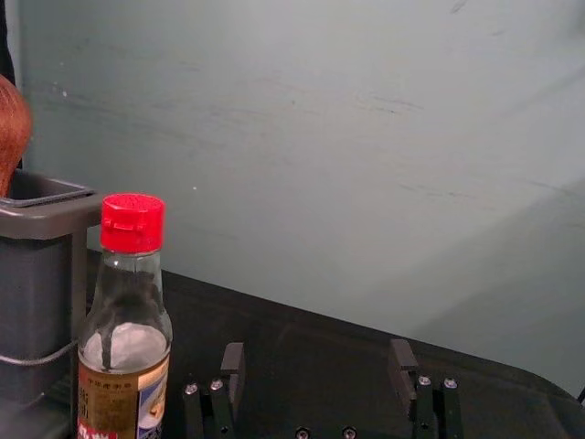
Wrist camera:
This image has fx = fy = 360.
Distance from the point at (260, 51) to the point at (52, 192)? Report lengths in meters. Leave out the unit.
0.546

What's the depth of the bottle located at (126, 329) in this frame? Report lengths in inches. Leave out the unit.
7.4

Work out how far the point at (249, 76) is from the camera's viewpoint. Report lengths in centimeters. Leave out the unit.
68.0

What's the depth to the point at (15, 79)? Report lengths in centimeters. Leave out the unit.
76.5

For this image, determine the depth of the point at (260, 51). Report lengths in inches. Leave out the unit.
26.1

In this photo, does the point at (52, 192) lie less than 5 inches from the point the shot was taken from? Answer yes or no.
No.

